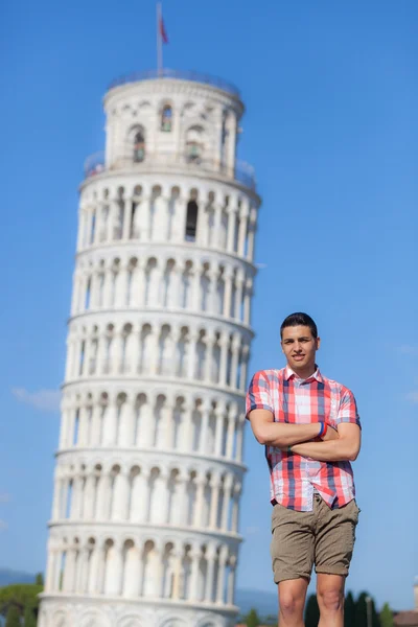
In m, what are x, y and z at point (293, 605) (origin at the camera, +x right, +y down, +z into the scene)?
(0.54, 1.89, 8.47)

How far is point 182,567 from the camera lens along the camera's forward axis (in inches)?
3051

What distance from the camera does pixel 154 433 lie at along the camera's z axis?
7912 centimetres

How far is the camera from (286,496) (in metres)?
8.45

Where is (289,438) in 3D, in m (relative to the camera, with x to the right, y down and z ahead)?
(0.52, 0.81, 8.45)

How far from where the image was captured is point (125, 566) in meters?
77.4

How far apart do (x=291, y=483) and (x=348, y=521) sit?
0.45 metres

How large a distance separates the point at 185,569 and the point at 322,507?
2792 inches

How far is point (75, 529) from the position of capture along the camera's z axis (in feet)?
260

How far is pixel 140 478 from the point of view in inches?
3081

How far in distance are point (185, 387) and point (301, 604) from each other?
233 ft

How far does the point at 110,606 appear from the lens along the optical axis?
249 ft

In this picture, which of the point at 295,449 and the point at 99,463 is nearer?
the point at 295,449

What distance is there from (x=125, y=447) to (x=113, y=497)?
3.23 metres

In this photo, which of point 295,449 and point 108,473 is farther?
point 108,473

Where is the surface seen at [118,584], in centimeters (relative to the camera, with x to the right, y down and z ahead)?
(-531, 1594, 7688)

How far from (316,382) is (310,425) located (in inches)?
14.0

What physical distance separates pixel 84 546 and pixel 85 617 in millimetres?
4284

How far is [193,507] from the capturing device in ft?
260

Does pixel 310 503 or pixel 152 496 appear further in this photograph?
pixel 152 496

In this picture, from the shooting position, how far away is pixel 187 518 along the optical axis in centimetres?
7838
